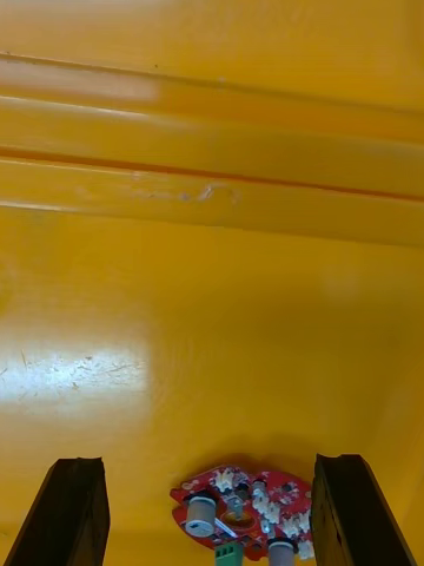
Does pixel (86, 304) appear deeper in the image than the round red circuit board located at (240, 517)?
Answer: no
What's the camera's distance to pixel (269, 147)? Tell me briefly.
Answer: Depth: 12.8 cm.
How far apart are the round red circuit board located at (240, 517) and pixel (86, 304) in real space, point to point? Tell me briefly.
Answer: Approximately 16.2 cm.
